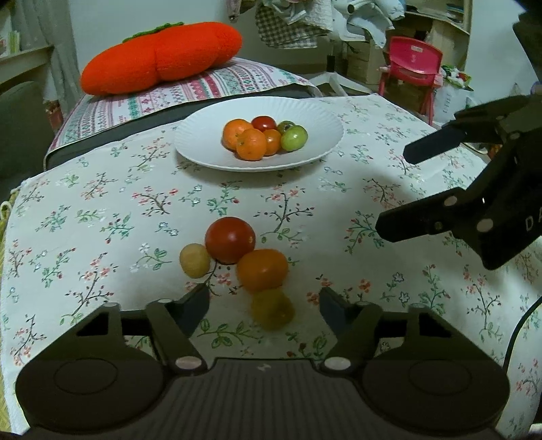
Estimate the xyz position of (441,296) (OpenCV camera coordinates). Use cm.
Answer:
(15.0, 5.5, 16.9)

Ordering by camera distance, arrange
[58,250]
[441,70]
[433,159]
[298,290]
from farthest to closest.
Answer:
1. [441,70]
2. [433,159]
3. [58,250]
4. [298,290]

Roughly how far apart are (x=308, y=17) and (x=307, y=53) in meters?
1.018

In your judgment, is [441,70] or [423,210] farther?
[441,70]

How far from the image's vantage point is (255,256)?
18.1cm

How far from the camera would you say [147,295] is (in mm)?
181

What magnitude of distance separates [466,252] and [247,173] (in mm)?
258

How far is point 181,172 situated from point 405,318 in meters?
0.277

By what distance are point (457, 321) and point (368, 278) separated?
91 mm

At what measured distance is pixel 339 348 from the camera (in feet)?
0.212

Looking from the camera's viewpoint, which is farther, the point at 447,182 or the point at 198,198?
the point at 447,182

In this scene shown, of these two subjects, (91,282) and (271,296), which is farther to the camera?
(91,282)

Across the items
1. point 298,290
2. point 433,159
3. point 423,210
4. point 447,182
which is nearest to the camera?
point 423,210

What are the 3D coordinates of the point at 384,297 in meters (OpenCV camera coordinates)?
(0.095, 0.052, 0.176)

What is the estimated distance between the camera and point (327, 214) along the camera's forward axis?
23.6 centimetres

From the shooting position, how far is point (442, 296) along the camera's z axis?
0.169 meters

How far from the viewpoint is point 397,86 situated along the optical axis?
1.360 meters

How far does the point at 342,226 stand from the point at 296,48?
1181 mm

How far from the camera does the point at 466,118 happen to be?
128mm

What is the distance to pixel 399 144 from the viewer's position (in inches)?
13.67

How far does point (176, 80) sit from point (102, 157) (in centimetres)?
21.8

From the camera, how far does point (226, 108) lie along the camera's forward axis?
0.347 metres

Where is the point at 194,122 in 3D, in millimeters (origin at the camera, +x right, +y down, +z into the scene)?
(-94, -150, 315)
